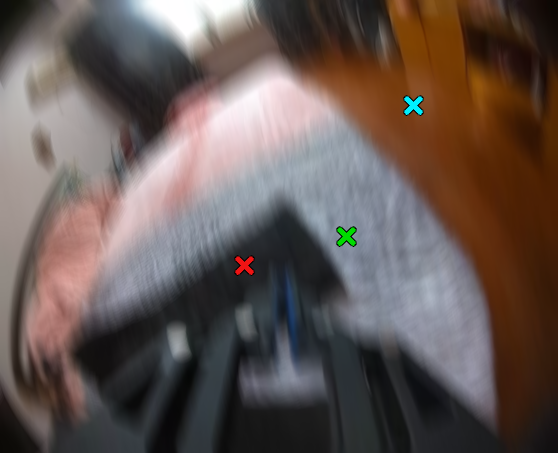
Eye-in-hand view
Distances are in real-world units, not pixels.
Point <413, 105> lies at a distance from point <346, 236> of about 1.36m.
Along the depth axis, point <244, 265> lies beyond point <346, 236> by 0.06m.
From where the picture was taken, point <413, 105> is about 1.06m away.
